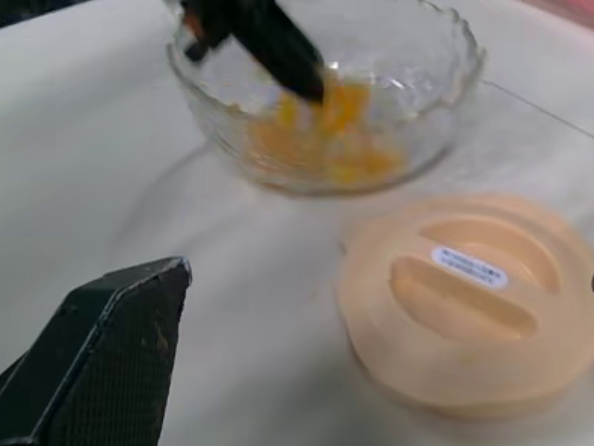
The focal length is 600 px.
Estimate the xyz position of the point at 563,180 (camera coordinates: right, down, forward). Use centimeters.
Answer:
(17.0, -2.7, 37.0)

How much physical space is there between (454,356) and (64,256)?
22.7 cm

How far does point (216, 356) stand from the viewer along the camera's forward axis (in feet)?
0.957

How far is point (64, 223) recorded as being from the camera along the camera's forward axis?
37.2 cm

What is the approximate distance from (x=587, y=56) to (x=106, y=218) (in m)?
0.392

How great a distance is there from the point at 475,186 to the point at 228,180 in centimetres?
15.7

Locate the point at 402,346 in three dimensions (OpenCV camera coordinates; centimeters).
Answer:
(5.0, 5.9, 27.7)

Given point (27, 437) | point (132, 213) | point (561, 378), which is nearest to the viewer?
point (27, 437)

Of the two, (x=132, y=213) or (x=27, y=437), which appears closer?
(x=27, y=437)

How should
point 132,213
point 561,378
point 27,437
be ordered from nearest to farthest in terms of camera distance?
1. point 27,437
2. point 561,378
3. point 132,213

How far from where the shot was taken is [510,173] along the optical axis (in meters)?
0.381

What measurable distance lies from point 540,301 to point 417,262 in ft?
0.210

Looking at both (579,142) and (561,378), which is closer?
(561,378)

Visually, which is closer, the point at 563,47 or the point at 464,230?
the point at 464,230

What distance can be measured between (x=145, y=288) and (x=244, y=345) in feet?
0.711

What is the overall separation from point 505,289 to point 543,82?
9.33 inches

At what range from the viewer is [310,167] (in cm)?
36.4

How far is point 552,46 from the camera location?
19.43 inches

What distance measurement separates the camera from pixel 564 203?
1.167 ft

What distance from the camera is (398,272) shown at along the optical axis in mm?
306

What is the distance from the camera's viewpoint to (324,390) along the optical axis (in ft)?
0.896

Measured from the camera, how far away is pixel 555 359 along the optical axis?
266 mm

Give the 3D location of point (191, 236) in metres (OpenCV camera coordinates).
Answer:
(-0.062, 0.008, 0.355)
